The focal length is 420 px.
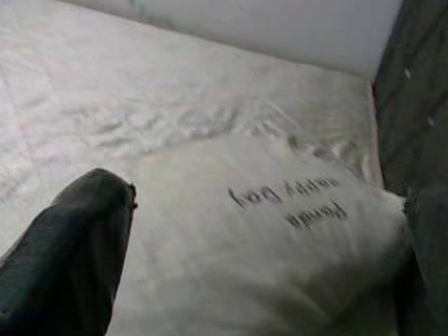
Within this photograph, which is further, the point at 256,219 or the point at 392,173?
the point at 392,173

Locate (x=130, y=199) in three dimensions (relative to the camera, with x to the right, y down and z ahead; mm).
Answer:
(-22, 7, 102)

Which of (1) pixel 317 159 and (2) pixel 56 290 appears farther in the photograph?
(1) pixel 317 159

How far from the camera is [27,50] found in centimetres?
103.6

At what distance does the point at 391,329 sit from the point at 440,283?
0.47m

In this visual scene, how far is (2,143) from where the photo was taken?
705 mm

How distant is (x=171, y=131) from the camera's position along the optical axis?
82.0 centimetres

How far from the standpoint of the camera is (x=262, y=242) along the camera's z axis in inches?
14.99

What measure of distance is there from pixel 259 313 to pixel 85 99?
0.67 meters

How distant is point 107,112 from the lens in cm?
84.4

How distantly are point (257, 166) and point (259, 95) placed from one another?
574mm

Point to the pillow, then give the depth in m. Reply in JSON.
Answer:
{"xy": [248, 254], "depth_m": 0.367}

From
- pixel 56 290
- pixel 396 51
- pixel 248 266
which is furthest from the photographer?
pixel 396 51

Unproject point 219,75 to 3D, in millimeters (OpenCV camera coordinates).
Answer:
(-10, -234, 1087)

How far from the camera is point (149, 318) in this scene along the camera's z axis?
0.30 metres

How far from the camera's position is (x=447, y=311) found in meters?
0.08

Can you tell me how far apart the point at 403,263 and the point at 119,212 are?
0.48 metres

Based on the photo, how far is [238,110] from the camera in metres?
0.94
